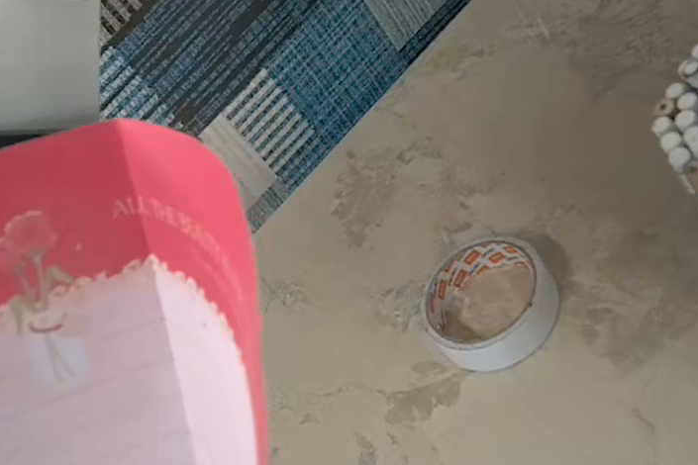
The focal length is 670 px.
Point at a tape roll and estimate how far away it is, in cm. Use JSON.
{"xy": [501, 252], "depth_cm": 48.3}
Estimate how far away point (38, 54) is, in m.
0.211
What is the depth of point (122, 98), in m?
0.734
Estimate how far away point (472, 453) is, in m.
0.413
